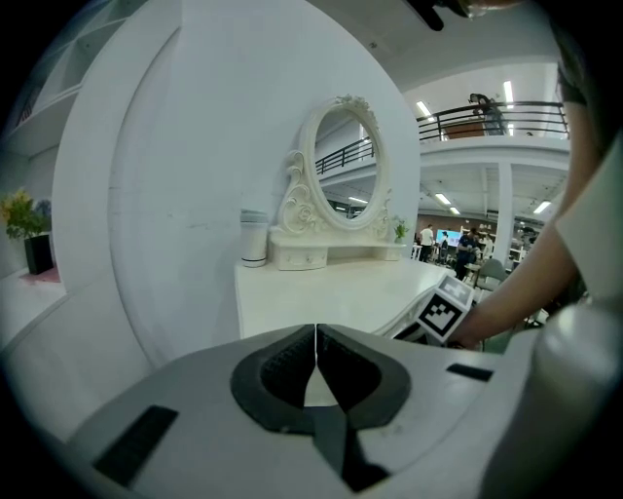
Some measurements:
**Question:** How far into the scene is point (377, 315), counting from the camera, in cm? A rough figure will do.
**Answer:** 26 centimetres

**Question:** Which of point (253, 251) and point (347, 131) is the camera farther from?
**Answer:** point (347, 131)

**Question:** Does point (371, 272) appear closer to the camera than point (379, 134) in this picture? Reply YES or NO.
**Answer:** YES

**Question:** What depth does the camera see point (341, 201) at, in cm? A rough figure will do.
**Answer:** 70 centimetres

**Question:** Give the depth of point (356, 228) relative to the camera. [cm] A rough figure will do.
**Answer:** 71 centimetres

